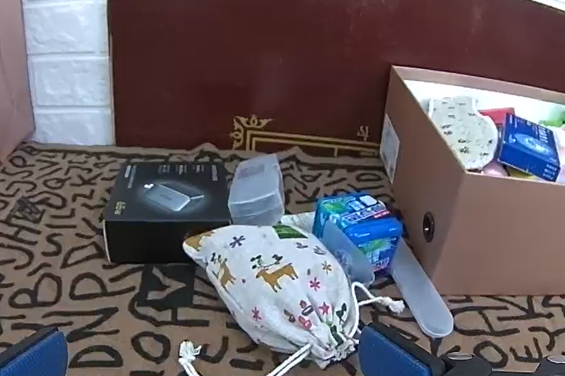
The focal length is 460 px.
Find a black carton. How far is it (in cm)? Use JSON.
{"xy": [163, 210], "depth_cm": 36.7}
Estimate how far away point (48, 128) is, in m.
0.62
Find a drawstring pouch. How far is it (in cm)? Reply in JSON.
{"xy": [280, 288], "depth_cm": 27.6}
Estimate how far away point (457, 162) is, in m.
0.30
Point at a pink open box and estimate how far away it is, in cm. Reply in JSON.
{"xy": [537, 226], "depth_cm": 30.1}
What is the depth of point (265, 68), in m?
0.53
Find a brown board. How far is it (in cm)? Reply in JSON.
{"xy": [320, 46], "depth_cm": 51.2}
